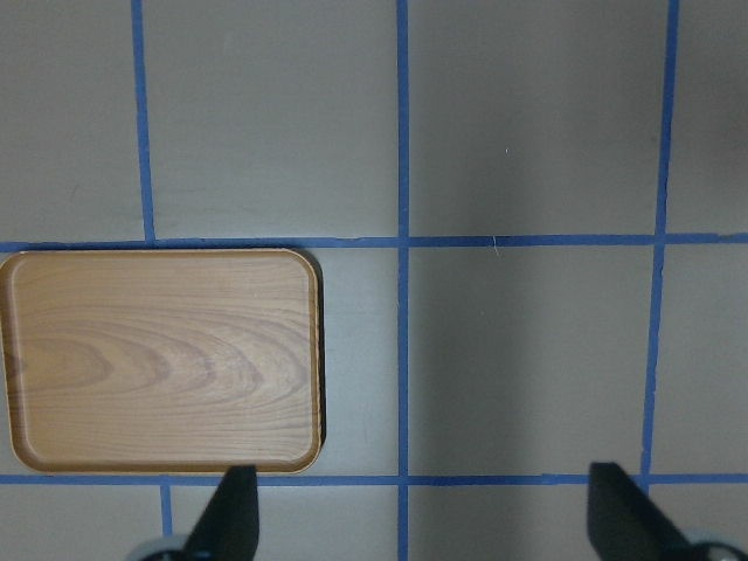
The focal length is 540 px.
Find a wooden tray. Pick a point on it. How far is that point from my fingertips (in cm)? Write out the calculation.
Where the fingertips would meet: at (418, 476), depth ≈ 16.0 cm
Wooden tray: at (154, 361), depth ≈ 53.3 cm
Ahead = object depth − fingertip depth = 53.3 − 16.0 = 37.3 cm
Right of the fingertips ≈ -23.3 cm
Down from the fingertips ≈ 2.3 cm
Distance = √(ahead² + right² + down²) = √(37.3² + (-23.3)² + 2.3²) = 44.0 cm
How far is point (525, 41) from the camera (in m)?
0.492
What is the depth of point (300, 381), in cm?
53.4
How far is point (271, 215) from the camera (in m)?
0.516
